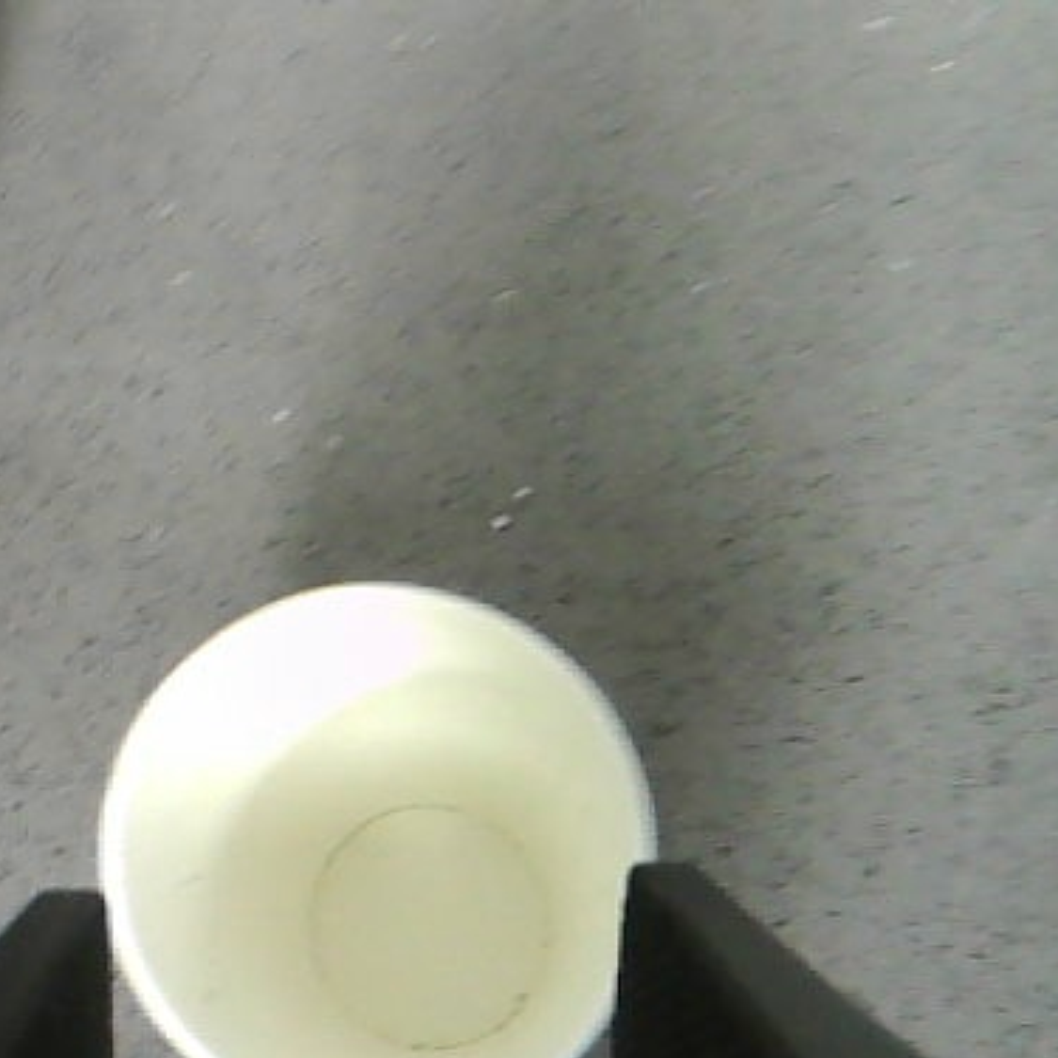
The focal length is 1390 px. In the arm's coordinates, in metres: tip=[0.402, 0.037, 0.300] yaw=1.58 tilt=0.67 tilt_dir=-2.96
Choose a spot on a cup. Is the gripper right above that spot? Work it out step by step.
Cup: at (379, 805)
Going straight down, the gripper lands at: (459, 995)
Gap right in the image ~ -0.019 m
Gap up in the image ~ 0.044 m
Image right, in the arm's axes = (cos(yaw), sin(yaw)) = (cos(1.58), sin(1.58)) = (-0.009, 1.000)
Image up, in the arm's axes = (-sin(yaw), cos(yaw)) = (-1.000, -0.009)
Move = gap right * image right + gap up * image up = -0.019 * (-0.009, 1.000) + 0.044 * (-1.000, -0.009) = (-0.044, -0.019) m
Goal = tip + move = (0.402, 0.037) + (-0.044, -0.019) = (0.358, 0.018) m
Distance to move = sqrt((-0.044)**2 + (-0.019)**2) = 0.048 m
Lined up (within 0.02 m)? 0.048 >= 0.02, so no
